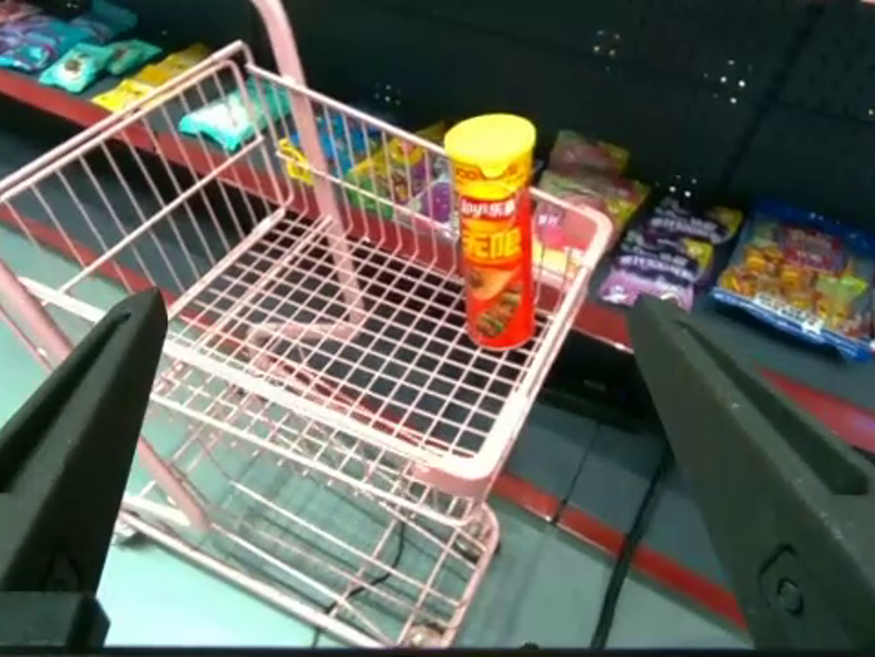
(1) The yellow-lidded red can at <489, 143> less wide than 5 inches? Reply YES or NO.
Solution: YES
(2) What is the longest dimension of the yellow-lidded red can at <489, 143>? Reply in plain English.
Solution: Around 8.2 inches, longest side.
